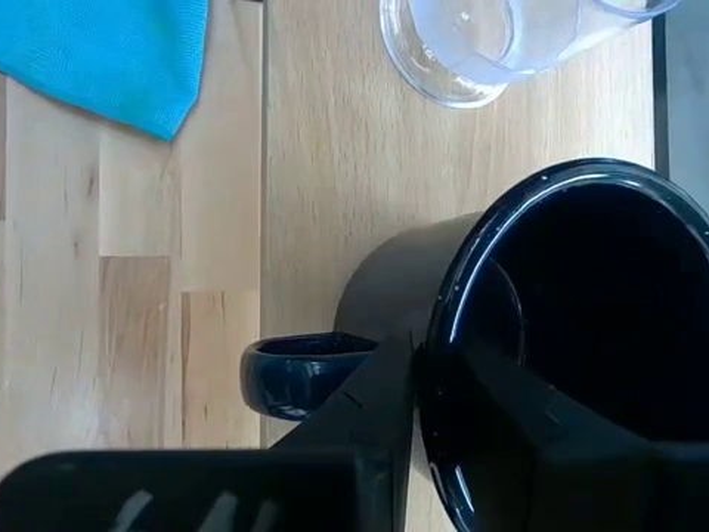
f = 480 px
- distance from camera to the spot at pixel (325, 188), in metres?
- Roughly 0.182 m from the viewpoint.
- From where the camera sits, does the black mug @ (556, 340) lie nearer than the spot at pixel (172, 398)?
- yes
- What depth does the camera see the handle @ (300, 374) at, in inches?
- Looks like 4.0 in.
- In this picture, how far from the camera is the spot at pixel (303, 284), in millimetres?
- 178 mm, roughly.
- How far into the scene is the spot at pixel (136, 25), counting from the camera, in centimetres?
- Roughly 28.6 cm from the viewpoint.
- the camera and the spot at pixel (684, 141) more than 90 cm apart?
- yes
